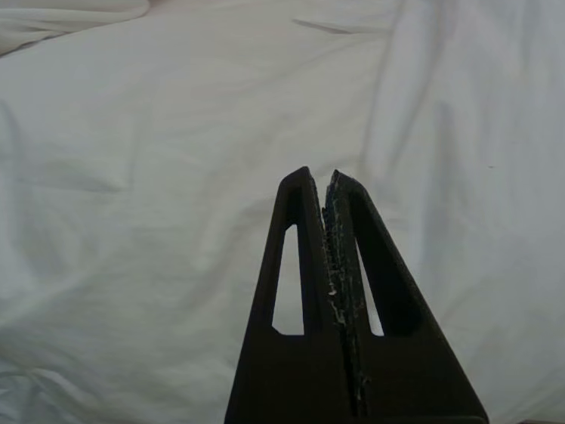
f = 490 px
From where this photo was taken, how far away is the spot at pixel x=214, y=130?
39.8 cm.
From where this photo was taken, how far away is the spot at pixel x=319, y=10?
57.1 cm.
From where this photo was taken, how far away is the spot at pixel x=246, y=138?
39.4 cm.
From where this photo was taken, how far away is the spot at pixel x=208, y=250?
37.6 cm.
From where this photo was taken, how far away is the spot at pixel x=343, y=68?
44.4 cm.
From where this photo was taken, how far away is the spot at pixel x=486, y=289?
32.2 cm.
